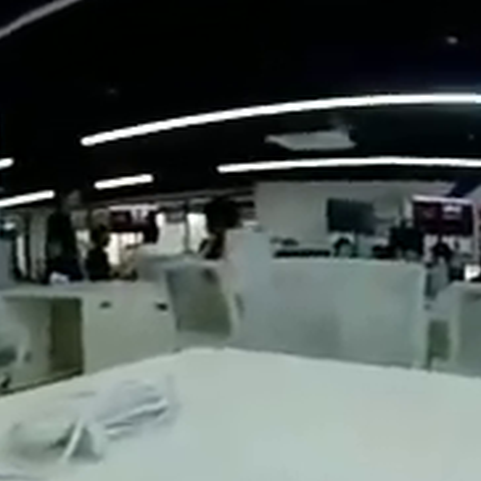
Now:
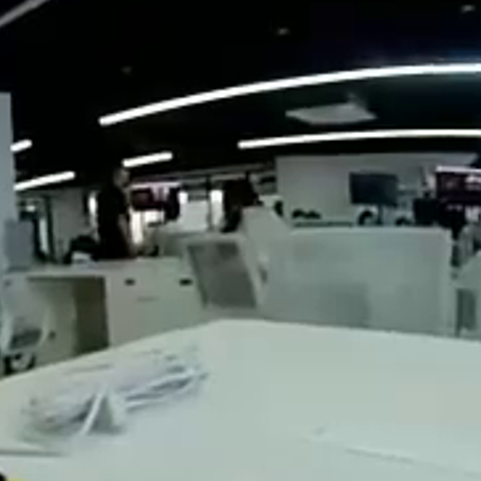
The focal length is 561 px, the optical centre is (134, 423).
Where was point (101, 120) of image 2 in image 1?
[84, 140]
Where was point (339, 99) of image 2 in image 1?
[321, 125]
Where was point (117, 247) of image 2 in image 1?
[94, 268]
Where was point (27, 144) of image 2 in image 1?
[9, 161]
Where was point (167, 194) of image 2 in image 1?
[146, 216]
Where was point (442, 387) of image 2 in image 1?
[411, 418]
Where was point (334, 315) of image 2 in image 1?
[308, 344]
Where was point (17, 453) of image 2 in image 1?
out of view
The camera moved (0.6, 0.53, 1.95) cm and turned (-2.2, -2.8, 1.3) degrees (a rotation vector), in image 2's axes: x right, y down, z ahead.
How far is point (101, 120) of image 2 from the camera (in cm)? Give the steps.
In image 1: (84, 140)
Lens distortion: too large to triangulate
Depth ≈ 485.7 cm
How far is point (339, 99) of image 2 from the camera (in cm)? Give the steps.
In image 1: (321, 125)
Lens distortion: too large to triangulate
Depth ≈ 429.9 cm
